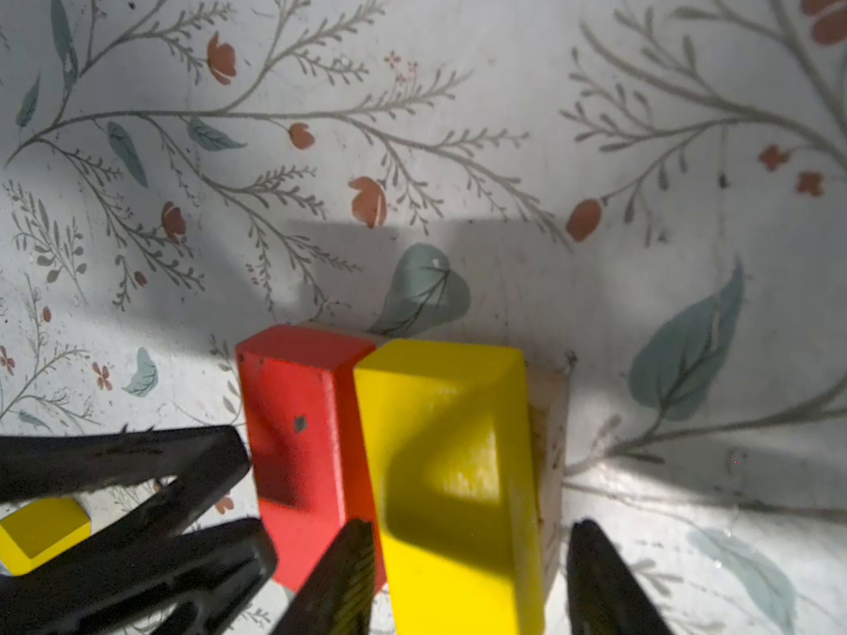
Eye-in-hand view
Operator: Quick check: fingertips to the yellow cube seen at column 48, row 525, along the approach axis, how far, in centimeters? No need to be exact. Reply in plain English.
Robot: Depth-wise, along the approach, the yellow cube seen at column 48, row 525 lies in front of the fingers by 9 cm.
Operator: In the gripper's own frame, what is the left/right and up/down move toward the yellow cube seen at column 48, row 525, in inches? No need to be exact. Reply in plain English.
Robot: To line the gripper up with the yellow cube seen at column 48, row 525 in its own frame, it should move 8 in to the left and 5 in down.
